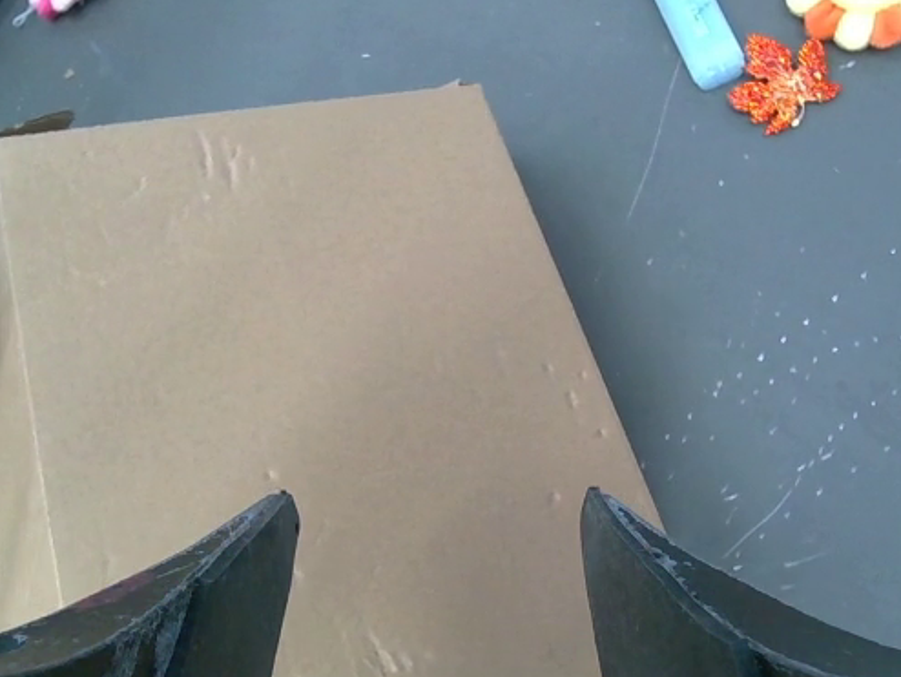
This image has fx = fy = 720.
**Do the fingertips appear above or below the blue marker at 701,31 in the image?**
below

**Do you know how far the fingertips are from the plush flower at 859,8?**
0.308 m

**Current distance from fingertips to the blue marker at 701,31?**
0.287 m

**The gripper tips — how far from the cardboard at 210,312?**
0.121 m

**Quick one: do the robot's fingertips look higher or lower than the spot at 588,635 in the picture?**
higher

